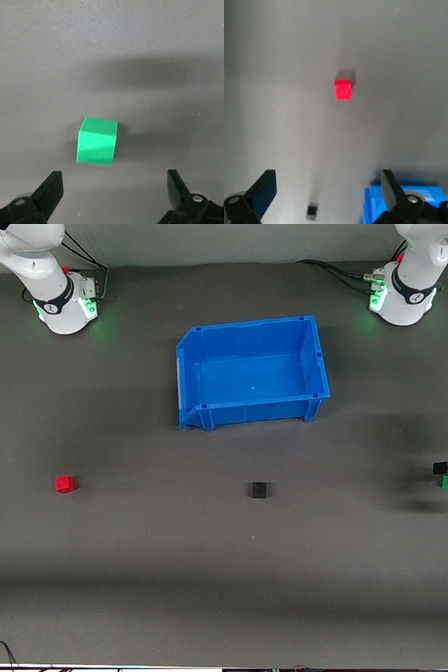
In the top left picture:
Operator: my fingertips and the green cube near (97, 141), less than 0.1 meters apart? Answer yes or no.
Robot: Yes
